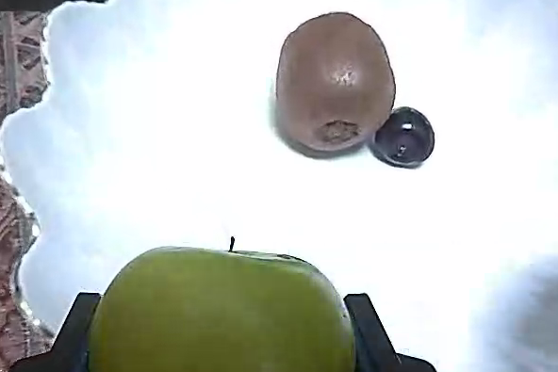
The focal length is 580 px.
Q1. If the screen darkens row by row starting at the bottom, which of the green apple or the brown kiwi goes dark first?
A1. The green apple.

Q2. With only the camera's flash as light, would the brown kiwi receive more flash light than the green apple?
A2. No.

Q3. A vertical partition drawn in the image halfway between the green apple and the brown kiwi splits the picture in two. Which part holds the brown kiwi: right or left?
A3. Right.

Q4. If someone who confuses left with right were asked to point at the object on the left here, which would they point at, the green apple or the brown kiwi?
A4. The brown kiwi.

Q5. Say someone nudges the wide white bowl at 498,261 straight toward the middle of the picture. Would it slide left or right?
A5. Left.

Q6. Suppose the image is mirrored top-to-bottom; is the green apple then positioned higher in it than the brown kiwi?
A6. Yes.

